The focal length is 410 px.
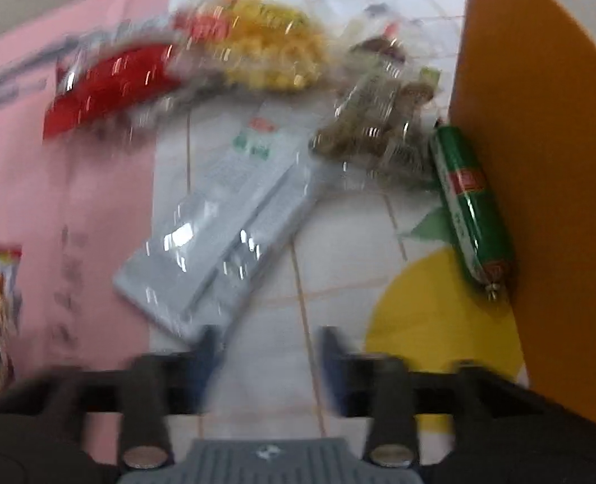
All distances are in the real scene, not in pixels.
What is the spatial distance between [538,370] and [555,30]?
126mm

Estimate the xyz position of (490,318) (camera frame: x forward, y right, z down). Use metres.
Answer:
(0.168, 0.084, 0.033)

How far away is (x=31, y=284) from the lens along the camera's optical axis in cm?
20.0

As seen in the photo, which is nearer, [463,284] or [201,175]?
[463,284]

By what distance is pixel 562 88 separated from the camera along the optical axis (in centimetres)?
10.7

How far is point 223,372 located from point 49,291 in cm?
10.8

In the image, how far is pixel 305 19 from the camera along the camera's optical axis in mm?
232

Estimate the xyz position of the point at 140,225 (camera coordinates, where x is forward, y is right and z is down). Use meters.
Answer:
(0.211, -0.082, -0.008)

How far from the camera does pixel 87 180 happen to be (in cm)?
23.1

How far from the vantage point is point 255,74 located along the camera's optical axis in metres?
0.21

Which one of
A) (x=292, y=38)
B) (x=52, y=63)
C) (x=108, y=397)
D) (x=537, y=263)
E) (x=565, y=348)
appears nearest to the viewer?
(x=108, y=397)

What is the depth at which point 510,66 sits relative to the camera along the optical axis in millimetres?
137

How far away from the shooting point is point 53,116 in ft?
0.72

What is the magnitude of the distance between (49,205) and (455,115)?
9.58 inches

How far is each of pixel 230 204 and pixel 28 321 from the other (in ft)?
0.42

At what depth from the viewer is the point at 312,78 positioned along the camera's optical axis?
0.730 ft

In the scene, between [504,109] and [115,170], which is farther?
[115,170]

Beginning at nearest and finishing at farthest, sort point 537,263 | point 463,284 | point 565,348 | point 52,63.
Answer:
1. point 565,348
2. point 537,263
3. point 463,284
4. point 52,63

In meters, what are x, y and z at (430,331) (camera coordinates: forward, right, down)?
(0.169, 0.056, 0.038)

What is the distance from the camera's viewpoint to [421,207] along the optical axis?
0.20m

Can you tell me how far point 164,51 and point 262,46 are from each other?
0.205 feet

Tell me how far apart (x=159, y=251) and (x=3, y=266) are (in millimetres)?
78
